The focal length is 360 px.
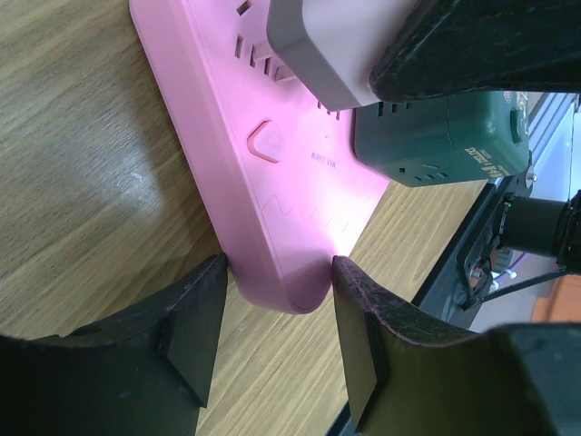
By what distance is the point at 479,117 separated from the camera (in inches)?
4.76

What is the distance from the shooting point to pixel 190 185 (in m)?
0.151

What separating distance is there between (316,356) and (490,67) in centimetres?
19.9

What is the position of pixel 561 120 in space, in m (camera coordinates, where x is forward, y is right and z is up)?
(0.528, 0.403, 0.154)

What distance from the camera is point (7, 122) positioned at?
0.107 metres

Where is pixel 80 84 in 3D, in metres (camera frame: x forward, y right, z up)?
(0.118, -0.071, 0.046)

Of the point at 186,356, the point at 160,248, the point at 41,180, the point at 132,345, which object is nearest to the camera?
the point at 132,345

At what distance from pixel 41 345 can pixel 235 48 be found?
104mm

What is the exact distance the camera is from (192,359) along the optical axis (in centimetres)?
10.0

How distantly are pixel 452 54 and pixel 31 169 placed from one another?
127mm

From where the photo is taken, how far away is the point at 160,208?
14.4 centimetres

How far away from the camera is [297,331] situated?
21.7 centimetres

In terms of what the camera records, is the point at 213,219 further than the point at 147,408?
Yes

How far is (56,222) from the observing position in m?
0.121

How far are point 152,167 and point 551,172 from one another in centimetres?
61.9

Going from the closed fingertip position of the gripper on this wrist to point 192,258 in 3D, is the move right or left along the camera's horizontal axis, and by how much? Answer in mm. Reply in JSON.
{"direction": "left", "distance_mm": 39}

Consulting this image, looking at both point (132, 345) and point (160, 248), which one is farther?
point (160, 248)

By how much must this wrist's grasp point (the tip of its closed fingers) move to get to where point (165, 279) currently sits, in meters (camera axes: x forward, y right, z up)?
(0.002, -0.049, -0.008)

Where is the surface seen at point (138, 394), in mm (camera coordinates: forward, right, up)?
(67, -29, -33)

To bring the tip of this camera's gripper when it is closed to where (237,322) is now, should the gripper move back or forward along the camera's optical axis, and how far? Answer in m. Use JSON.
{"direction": "forward", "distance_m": 0.034}

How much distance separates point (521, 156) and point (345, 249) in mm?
80

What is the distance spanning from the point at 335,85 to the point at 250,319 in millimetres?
130

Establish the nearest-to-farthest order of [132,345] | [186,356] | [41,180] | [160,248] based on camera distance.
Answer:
[132,345], [186,356], [41,180], [160,248]

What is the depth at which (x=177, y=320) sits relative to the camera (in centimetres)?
8.8

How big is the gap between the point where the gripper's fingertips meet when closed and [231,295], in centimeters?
4.3

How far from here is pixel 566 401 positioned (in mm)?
30

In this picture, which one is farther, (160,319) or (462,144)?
(462,144)
